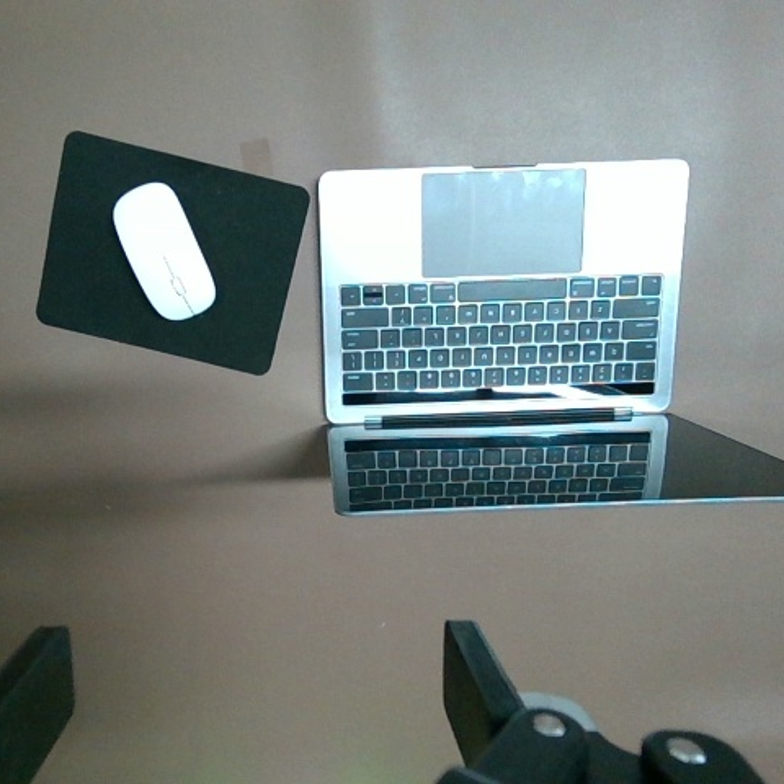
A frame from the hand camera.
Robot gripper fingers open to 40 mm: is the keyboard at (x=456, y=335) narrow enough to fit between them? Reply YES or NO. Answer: NO.
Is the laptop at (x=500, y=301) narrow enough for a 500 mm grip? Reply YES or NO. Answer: YES.
